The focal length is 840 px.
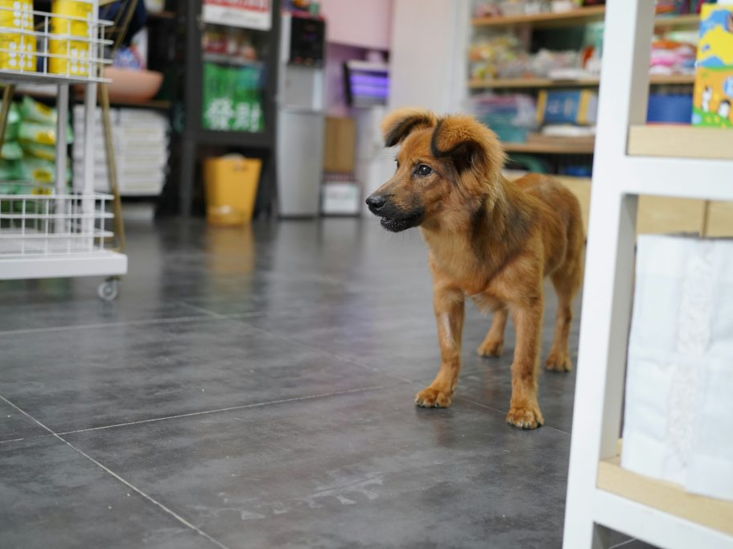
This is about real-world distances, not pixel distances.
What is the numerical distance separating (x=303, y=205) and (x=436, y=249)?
5.26 m

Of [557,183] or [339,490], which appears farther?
[557,183]

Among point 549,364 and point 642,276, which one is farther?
point 549,364

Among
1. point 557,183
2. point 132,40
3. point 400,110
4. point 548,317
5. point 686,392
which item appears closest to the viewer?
point 686,392

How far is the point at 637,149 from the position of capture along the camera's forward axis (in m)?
0.97

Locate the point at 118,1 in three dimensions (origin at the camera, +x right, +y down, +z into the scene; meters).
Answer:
(-1.03, -1.14, 3.53)

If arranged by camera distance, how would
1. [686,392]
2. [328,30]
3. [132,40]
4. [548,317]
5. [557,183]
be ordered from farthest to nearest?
[328,30] > [132,40] > [548,317] > [557,183] > [686,392]

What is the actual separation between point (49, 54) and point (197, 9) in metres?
3.77

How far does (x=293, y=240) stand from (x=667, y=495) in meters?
4.64

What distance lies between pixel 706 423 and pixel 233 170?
5.85 meters

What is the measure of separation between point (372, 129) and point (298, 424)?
6312 millimetres

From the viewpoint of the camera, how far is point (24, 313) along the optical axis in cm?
288

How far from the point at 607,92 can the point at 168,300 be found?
8.26ft

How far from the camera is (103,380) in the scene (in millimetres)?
2143

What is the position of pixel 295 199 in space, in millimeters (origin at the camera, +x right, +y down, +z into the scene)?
(-602, -636, 7170)

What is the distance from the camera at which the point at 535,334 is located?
6.63 ft

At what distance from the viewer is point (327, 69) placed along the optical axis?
312 inches

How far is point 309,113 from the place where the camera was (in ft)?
23.5

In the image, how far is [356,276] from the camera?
13.7 feet

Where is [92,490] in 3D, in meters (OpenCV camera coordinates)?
(-0.47, 0.37, 1.44)

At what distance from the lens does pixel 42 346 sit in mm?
2442

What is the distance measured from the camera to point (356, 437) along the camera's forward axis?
5.94ft

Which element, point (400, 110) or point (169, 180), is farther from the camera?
point (169, 180)
